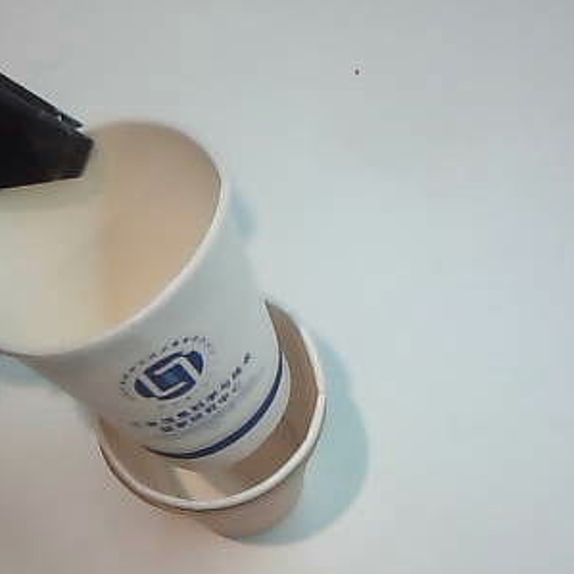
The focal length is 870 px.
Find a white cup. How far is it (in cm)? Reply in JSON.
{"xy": [108, 275], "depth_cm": 25.2}
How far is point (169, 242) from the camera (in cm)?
24.6
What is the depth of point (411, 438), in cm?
36.0
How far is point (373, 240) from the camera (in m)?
0.398
